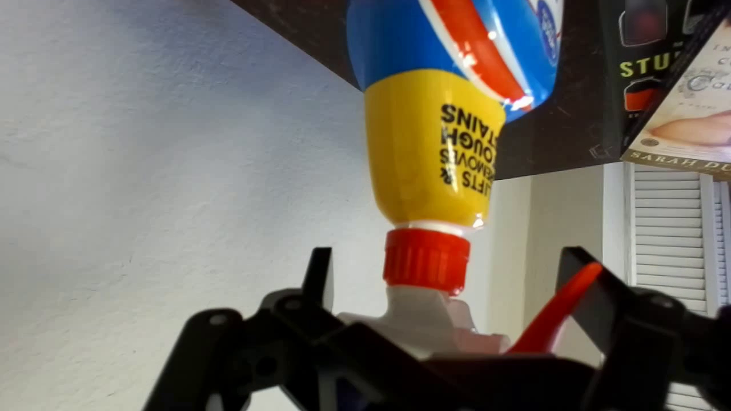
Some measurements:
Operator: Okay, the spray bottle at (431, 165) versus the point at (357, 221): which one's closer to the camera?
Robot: spray bottle at (431, 165)
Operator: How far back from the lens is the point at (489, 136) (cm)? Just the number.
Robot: 16.1
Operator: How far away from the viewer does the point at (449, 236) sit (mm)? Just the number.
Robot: 153
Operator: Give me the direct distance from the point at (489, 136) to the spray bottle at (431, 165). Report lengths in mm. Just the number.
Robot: 31
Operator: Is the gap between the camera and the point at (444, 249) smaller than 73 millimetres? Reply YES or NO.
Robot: NO
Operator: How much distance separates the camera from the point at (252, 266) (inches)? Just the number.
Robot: 24.3
